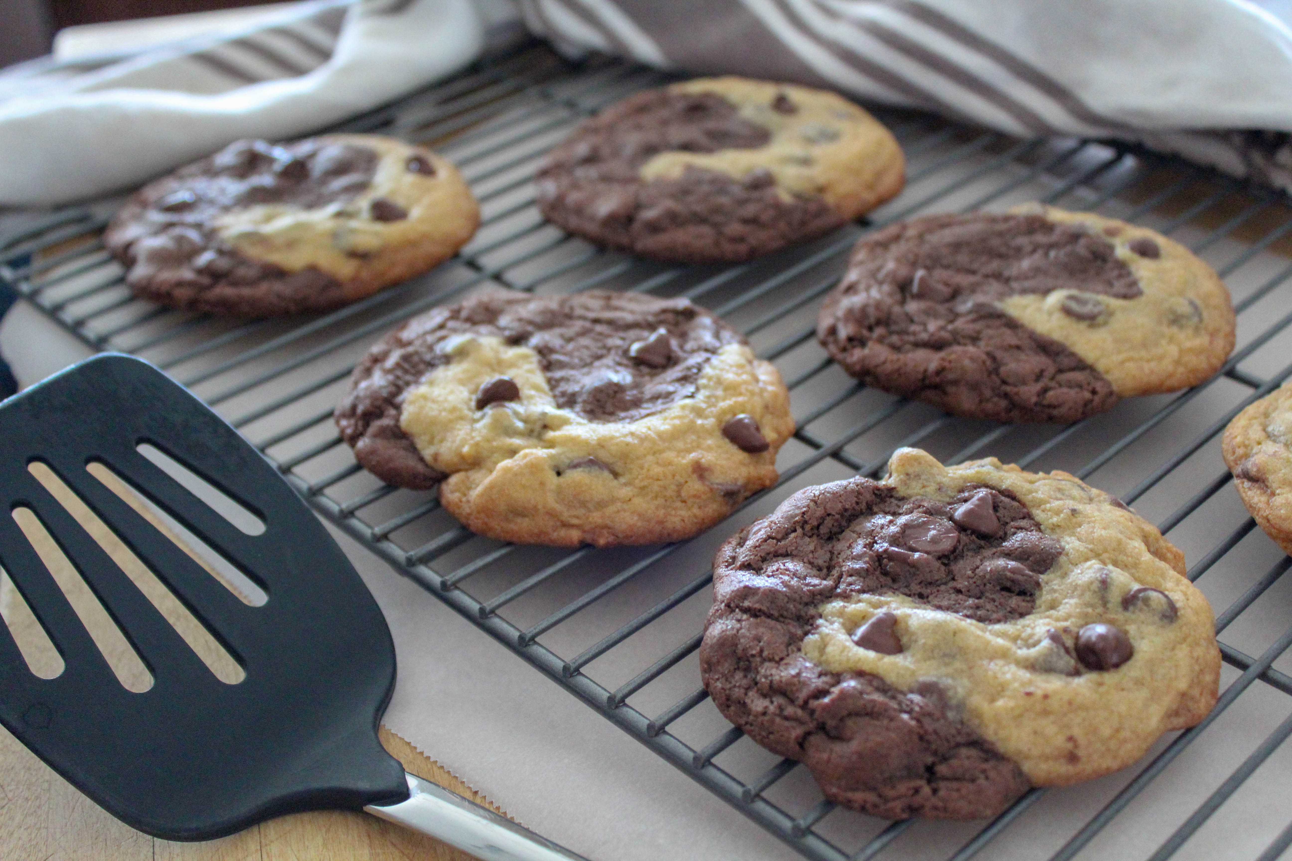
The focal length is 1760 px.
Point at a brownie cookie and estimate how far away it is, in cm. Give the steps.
Location: (956, 635)
Opposite edges: (704, 635), (1212, 639)
Size in the image = √((1212 - 704)² + (639 - 635)²) = 508 px
Real size ≈ 9.5 cm
Depth = focal length × real size / size in the image = 1760 × 9.5 / 508 = 32.9 cm
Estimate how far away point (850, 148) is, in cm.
47.6
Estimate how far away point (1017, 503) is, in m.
0.356
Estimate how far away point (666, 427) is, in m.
0.379
